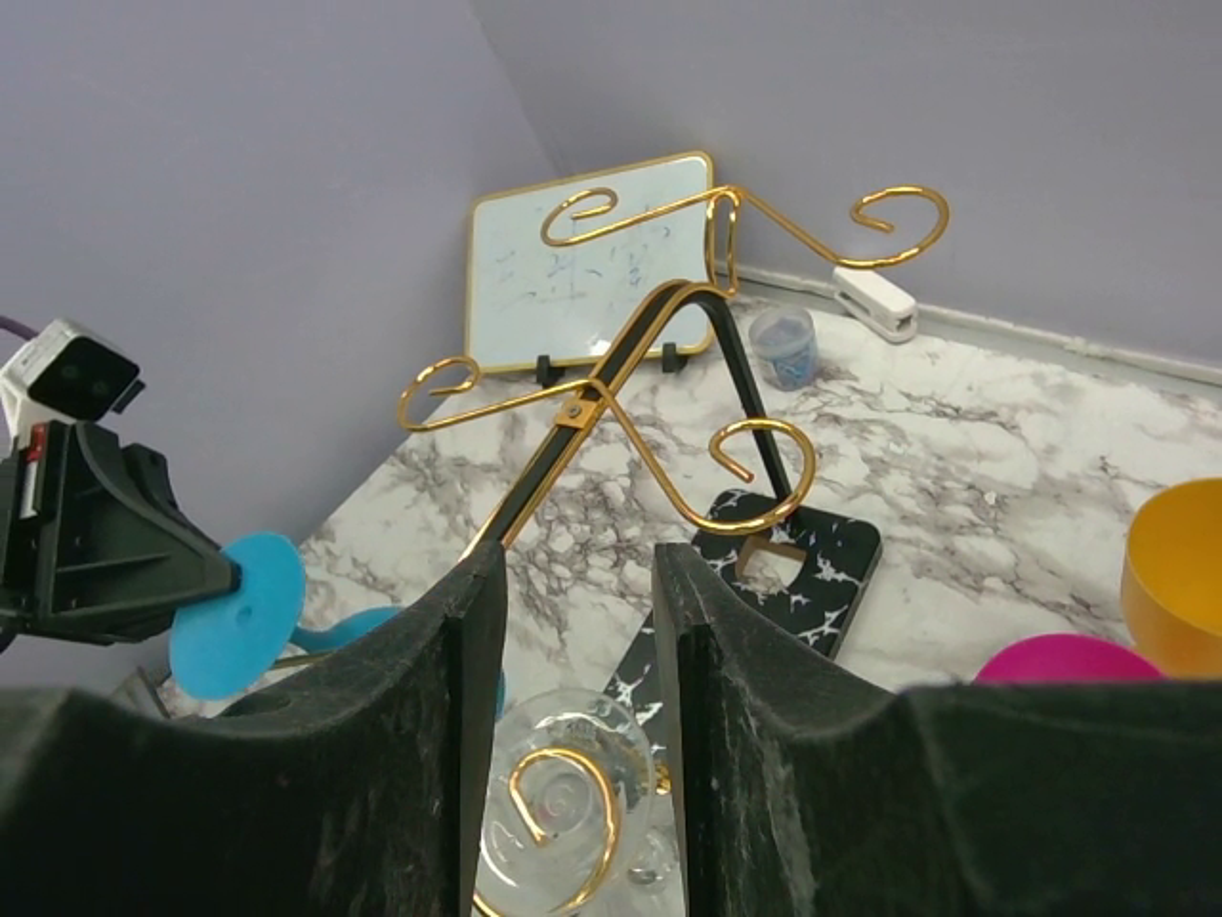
Operator: If a vertical crop line were drawn between the white clip and the gold hook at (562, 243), which side, left or right, should you keep to retain the white clip?
Robot: right
Operator: Approaching the white clip to sweep it apart from the gold hook: come at it from the left or right, in camera terms?
Robot: left
